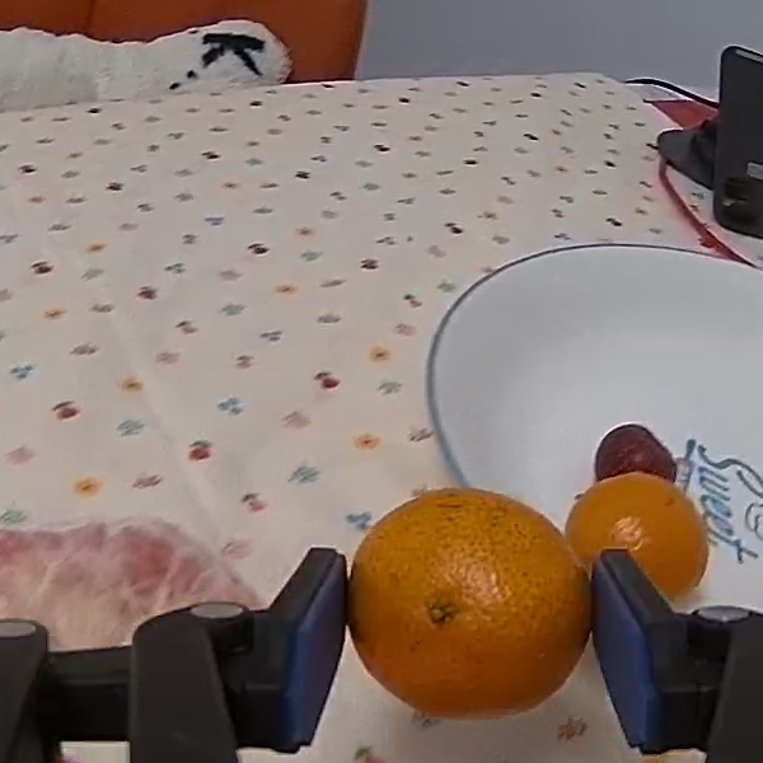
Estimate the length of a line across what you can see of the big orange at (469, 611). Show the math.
Physical size ≈ 3.7 cm
Edge pixels: (469, 490), (469, 716)
Size in pixels = 716 - 490 = 226 px
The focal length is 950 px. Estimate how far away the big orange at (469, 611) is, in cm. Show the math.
Distance from the camera = focal length × physical size / size in pixels = 950 × 3.7 / 226 = 15.6 cm
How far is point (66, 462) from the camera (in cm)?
26.3
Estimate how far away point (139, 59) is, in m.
0.678
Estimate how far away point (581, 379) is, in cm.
32.7
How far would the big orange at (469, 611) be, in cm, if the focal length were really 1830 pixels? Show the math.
Distance from the camera = focal length × physical size / size in pixels = 1830 × 3.7 / 226 = 30.0 cm
